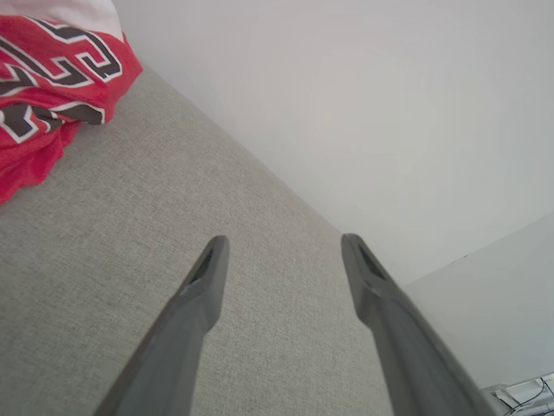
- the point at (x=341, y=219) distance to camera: 0.693 m
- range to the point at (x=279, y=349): 0.235 m
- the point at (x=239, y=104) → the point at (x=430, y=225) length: 0.534 m
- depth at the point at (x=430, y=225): 0.695 m
